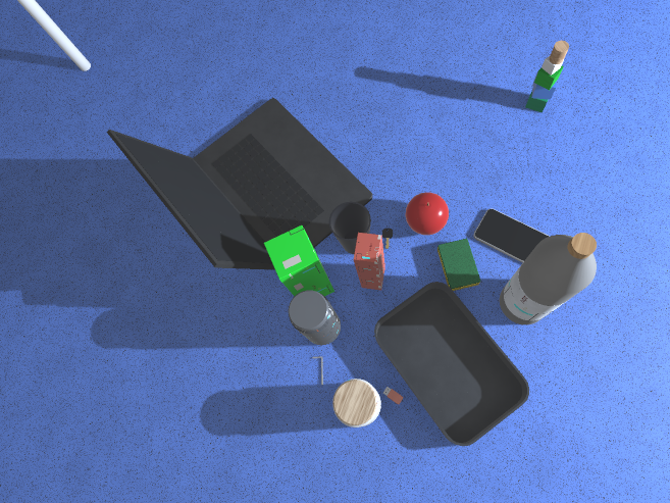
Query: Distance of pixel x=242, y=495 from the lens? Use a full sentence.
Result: Looking through the camera, pixel x=242, y=495 is about 81.7 centimeters away.
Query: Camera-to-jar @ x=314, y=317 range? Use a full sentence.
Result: From where the picture was taken, the jar @ x=314, y=317 is about 75.1 centimeters away.
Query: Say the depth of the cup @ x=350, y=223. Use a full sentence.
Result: Relative to the camera, the cup @ x=350, y=223 sits at a depth of 93.0 centimeters.
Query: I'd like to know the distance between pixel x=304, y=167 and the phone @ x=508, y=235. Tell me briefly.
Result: Straight-line distance, pixel x=304, y=167 to the phone @ x=508, y=235: 44.8 centimeters.
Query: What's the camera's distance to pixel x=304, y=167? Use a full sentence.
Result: Pixel x=304, y=167 appears at a camera distance of 101.2 centimeters.
